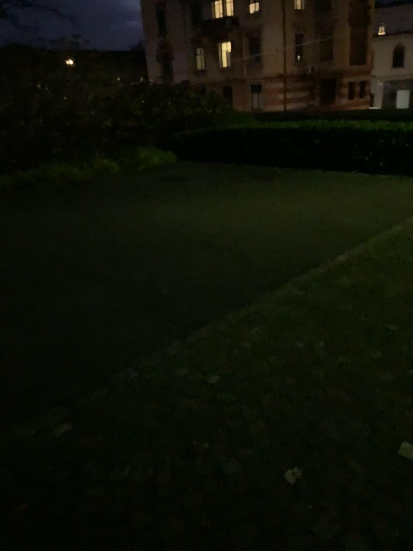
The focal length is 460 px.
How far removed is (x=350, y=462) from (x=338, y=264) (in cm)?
229

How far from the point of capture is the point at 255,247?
447 centimetres

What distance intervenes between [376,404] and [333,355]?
45 cm

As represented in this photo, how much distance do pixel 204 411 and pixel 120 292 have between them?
1.65 meters

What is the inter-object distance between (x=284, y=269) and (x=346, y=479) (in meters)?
2.29

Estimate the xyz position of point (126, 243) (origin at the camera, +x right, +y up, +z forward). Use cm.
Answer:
(-82, 27, 481)

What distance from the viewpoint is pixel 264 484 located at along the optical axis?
1.76m

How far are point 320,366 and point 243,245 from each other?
2195 mm

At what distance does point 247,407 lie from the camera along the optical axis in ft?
7.25

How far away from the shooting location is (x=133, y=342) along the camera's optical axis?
9.46ft

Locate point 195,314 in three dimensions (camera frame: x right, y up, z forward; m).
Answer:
(-0.07, -0.31, 3.19)

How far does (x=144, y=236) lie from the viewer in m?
4.98

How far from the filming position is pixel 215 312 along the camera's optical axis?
3205mm

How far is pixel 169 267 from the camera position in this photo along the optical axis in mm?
4102

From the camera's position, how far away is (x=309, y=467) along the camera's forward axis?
183 cm

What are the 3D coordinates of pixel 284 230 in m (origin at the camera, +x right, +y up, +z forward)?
(0.84, 0.42, 4.93)

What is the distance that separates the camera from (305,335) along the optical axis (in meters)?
2.81
